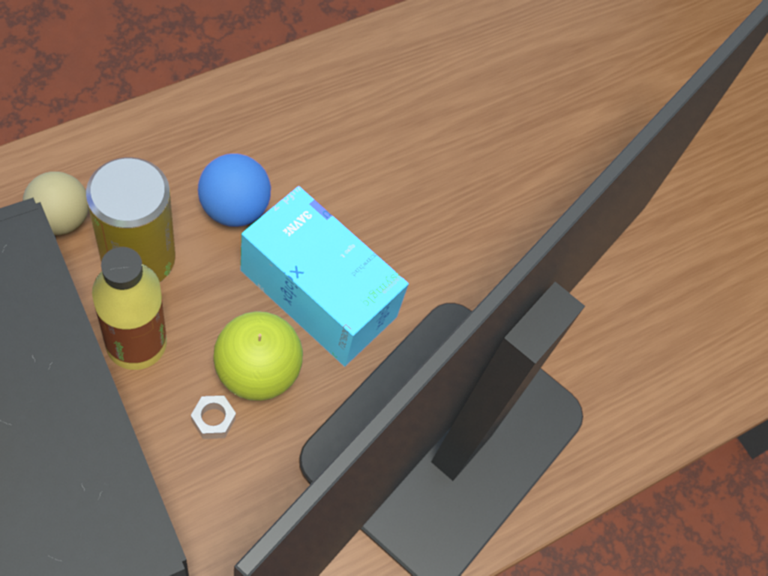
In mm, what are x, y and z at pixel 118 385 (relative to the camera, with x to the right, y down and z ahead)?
(-227, 83, 914)

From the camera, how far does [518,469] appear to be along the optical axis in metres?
0.919

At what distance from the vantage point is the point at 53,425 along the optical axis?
0.732 metres

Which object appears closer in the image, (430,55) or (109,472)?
(109,472)

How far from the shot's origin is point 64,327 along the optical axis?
2.508ft

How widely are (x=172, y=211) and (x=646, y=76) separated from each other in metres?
0.522

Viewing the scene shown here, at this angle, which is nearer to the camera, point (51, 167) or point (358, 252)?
point (358, 252)

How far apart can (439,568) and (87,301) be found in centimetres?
38.3

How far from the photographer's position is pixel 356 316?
2.929ft

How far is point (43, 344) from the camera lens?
0.757 m

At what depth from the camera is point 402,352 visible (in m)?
0.952

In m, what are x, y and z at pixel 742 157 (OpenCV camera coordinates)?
(0.372, -0.135, 1.110)

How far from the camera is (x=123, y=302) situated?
81.8 centimetres

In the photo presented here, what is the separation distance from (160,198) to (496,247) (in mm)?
333

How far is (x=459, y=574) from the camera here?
2.864 ft

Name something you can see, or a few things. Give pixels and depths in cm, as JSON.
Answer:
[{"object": "ball", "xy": [234, 190], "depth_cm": 94.2}, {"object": "can", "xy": [133, 211], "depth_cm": 85.1}]

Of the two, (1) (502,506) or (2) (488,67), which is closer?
(1) (502,506)

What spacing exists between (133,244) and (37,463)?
0.220 meters
